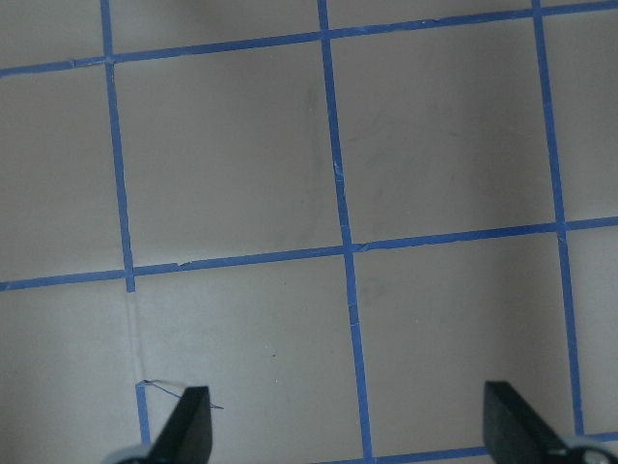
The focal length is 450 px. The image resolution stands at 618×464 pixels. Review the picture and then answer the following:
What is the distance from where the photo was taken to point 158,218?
0.502m

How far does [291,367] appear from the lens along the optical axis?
50.2cm

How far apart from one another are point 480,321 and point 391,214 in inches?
6.10

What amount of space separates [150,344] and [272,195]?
21.6 cm

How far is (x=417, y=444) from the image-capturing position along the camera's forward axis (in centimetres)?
50.2

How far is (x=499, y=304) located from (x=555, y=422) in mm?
147

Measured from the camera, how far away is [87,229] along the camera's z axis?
50.3 cm

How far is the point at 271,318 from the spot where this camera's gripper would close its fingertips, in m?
0.348

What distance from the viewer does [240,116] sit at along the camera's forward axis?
0.499 metres

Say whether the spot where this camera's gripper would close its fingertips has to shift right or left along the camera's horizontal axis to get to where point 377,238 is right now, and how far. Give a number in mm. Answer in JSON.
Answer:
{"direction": "right", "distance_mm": 62}

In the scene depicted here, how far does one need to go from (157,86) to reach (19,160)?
17.7 centimetres

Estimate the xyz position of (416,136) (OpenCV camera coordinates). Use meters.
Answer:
(0.117, -0.105, 0.498)

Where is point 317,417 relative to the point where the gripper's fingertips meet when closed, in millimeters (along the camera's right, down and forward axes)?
(-5, 149, 342)

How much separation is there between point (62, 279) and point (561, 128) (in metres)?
0.582

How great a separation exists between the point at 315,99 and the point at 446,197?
18.2 cm

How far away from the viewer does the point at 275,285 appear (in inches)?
19.74

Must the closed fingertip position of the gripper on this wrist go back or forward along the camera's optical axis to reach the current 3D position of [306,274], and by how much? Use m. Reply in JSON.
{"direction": "forward", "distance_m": 0.341}

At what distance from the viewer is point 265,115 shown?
49.9cm

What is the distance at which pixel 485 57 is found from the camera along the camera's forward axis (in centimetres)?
49.6

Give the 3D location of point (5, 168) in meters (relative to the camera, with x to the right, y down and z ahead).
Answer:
(-0.344, -0.071, 0.503)

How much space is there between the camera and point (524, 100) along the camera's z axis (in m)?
0.496

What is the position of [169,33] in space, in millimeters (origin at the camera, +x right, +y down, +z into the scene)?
(-157, -221, 499)
